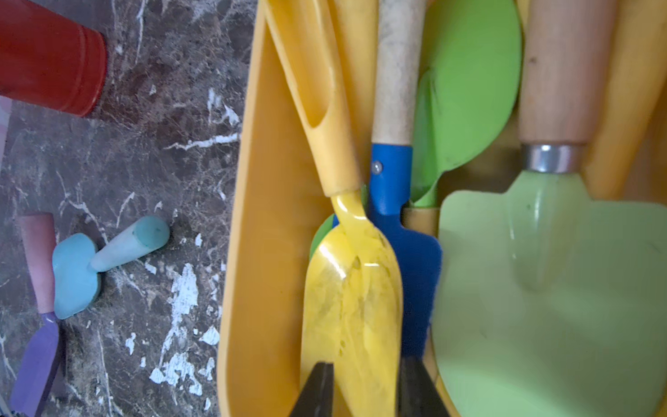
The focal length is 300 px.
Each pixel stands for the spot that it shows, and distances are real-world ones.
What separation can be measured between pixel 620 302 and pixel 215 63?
11.03 inches

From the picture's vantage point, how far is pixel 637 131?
0.291 feet

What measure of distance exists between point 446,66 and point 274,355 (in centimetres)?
13.9

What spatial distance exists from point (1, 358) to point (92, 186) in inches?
12.41

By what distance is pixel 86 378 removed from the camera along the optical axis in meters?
0.332

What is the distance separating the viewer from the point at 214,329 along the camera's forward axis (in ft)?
0.767

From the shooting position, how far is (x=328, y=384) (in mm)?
90

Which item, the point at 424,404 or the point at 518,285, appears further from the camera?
the point at 518,285

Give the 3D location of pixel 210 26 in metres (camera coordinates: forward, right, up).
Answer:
(0.256, -0.099, 0.138)

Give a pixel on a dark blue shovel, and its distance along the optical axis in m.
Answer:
[418,255], 0.113 m

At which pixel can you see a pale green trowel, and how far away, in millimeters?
(554, 324), 99 millimeters

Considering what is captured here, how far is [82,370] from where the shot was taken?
0.337m

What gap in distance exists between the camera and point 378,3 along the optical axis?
116mm

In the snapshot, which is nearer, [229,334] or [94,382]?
[229,334]

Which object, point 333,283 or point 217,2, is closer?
point 333,283

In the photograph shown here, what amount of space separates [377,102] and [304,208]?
58 millimetres

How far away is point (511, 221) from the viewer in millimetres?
103

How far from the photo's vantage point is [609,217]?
91mm

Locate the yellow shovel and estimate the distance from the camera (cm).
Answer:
(353,293), 13.5 cm

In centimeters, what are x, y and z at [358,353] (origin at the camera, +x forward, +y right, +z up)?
(13.1, 1.2, -5.9)
